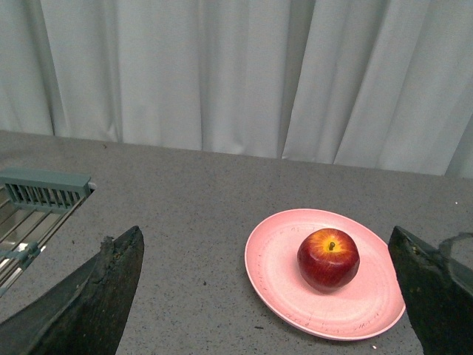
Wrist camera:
Q: which way from the apple are the jaws in the image, right or left?
A: left
Q: Retreating from the plate at pixel column 281, row 274: gripper down or up in the image?
A: up
Q: Which sideways direction, as seen in the image, moves the gripper toward the plate at pixel column 281, row 274?
A: right
Q: If we drive the gripper forward 140 mm, do the fingertips go past the point where they'd be even with the apple?
A: No
